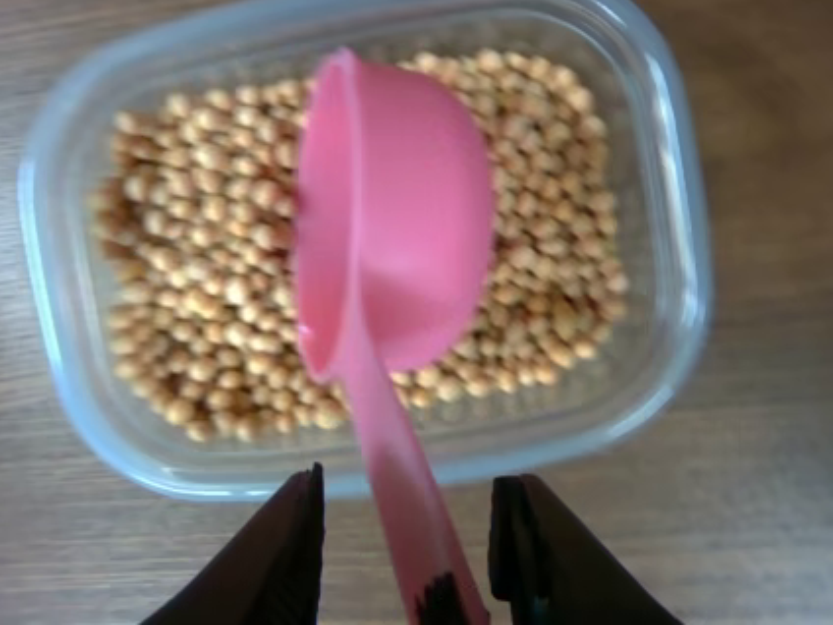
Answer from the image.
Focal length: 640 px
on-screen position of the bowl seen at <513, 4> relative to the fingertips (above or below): Above.
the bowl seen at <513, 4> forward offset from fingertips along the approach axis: 0.088 m.
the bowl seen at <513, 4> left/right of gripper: Right.
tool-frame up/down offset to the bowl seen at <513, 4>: 0.066 m up.
